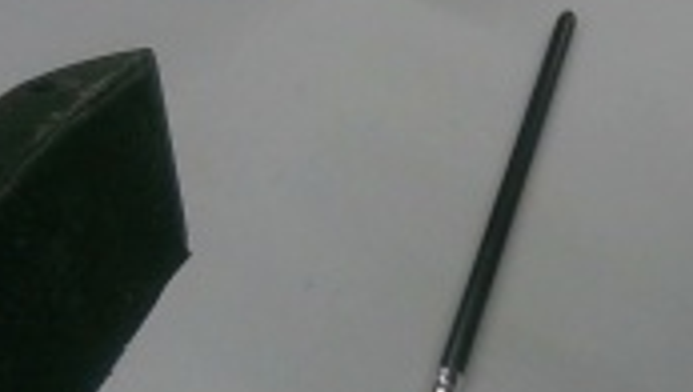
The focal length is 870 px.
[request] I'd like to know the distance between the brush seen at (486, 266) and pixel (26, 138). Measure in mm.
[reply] Around 138 mm, point to point.
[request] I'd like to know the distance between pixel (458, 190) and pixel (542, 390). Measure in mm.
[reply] Around 55 mm, point to point.
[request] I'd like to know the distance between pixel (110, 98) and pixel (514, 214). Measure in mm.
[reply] Around 140 mm, point to point.
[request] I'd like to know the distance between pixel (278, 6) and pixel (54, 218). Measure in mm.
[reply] Around 193 mm, point to point.
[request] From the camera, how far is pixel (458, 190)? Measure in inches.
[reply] 8.5 in or so.
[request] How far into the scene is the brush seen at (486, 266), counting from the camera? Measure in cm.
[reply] It's 20.1 cm away.
